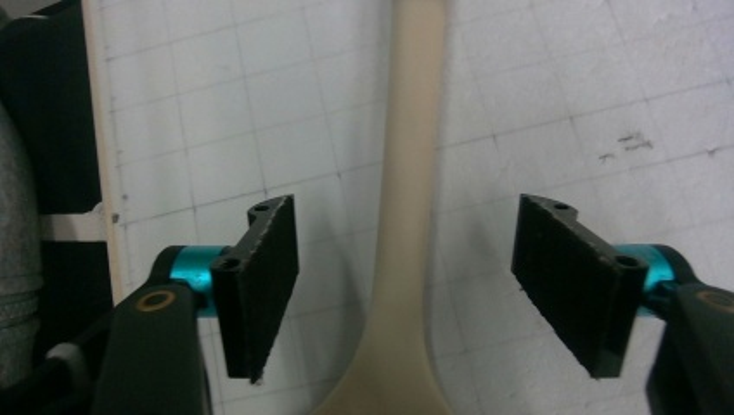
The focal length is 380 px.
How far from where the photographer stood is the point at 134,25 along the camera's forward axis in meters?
0.131

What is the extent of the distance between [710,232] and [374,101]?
10.3 centimetres

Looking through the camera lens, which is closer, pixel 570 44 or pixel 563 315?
pixel 563 315

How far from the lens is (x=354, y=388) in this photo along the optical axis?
0.089 metres

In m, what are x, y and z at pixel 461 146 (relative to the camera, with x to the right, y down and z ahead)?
(0.029, -0.019, 0.114)

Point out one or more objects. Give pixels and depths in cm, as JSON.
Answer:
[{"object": "spoon", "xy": [407, 215], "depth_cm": 11.0}]

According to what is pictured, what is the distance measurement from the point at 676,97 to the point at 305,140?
0.112 m

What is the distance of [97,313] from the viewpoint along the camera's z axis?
0.460 feet

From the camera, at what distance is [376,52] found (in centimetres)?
12.1

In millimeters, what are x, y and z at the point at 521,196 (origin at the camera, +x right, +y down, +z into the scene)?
(37, -3, 88)

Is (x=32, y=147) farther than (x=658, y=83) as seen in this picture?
Yes

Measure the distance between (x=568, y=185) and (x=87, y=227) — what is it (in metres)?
0.176

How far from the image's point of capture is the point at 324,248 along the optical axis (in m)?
0.113

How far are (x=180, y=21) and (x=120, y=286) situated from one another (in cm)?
9.1

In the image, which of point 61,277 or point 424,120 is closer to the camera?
point 424,120

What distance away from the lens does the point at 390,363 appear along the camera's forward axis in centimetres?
8.9

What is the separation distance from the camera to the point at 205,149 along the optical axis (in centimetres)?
12.1

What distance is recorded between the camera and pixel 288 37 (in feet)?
0.409
